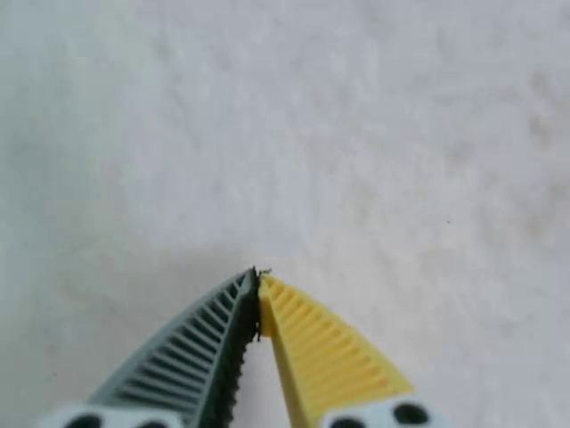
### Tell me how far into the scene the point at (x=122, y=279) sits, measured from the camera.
0.147 metres

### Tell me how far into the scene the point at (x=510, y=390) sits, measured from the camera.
0.128 metres

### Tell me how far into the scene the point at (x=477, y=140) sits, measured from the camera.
0.142 metres

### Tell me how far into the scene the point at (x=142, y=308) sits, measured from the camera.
0.145 metres

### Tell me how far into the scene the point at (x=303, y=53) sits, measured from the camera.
0.155 metres

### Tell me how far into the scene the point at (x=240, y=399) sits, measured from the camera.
0.135 metres

